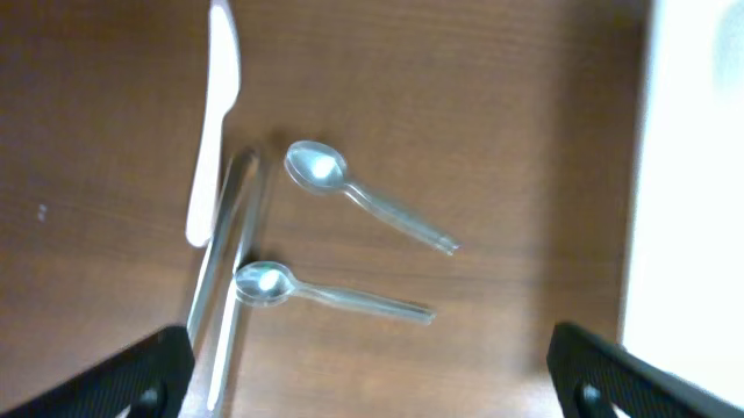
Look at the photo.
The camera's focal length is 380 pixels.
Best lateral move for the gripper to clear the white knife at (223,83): right.
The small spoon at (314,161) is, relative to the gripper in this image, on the left.
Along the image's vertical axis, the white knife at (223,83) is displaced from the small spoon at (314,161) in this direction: up.
